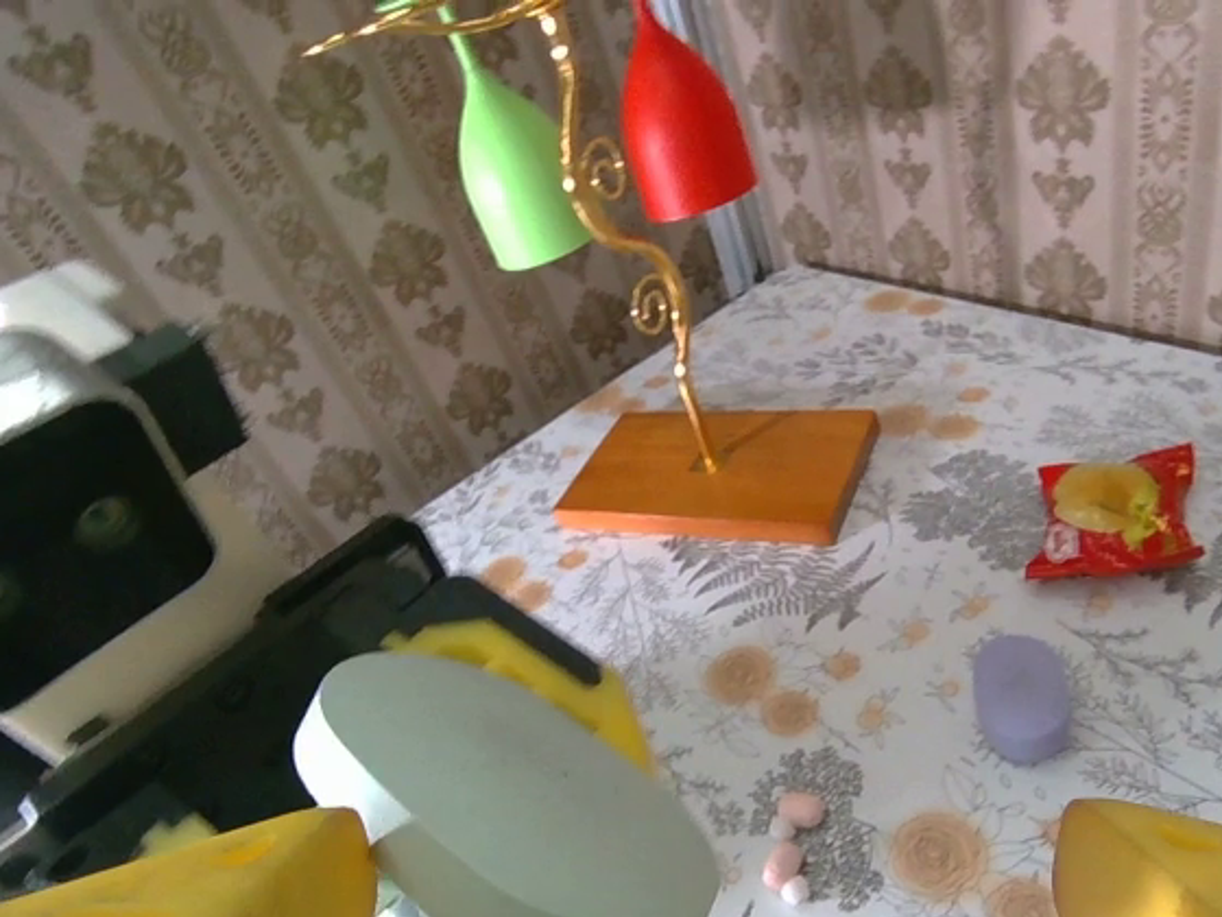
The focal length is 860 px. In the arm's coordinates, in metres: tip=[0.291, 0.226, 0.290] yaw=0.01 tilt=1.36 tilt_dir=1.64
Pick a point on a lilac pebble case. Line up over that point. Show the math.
Lilac pebble case: at (1020, 695)
Spot straight below the gripper: below the image
Offset right in the image ~ 0.080 m
Offset up in the image ~ 0.203 m
Image right, in the arm's axes = (cos(yaw), sin(yaw)) = (cos(0.01), sin(0.01)) = (1.000, 0.010)
Image up, in the arm's axes = (-sin(yaw), cos(yaw)) = (-0.010, 1.000)
Move = offset right * image right + offset up * image up = 0.080 * (1.000, 0.010) + 0.203 * (-0.010, 1.000) = (0.078, 0.204) m
Target = tip + move = (0.291, 0.226) + (0.078, 0.204) = (0.369, 0.430) m
Distance to move = sqrt(0.078**2 + 0.204**2) = 0.218 m
Lined up before moving (within 0.02 m)? 0.218 >= 0.02, so no
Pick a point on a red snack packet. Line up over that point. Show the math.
Red snack packet: at (1113, 507)
Spot straight below the gripper: below the image
Offset right in the image ~ 0.161 m
Offset up in the image ~ 0.310 m
Image right, in the arm's axes = (cos(yaw), sin(yaw)) = (cos(0.01), sin(0.01)) = (1.000, 0.010)
Image up, in the arm's axes = (-sin(yaw), cos(yaw)) = (-0.010, 1.000)
Move = offset right * image right + offset up * image up = 0.161 * (1.000, 0.010) + 0.310 * (-0.010, 1.000) = (0.158, 0.312) m
Target = tip + move = (0.291, 0.226) + (0.158, 0.312) = (0.449, 0.538) m
Distance to move = sqrt(0.158**2 + 0.312**2) = 0.350 m
Lined up before moving (within 0.02 m)? 0.350 >= 0.02, so no
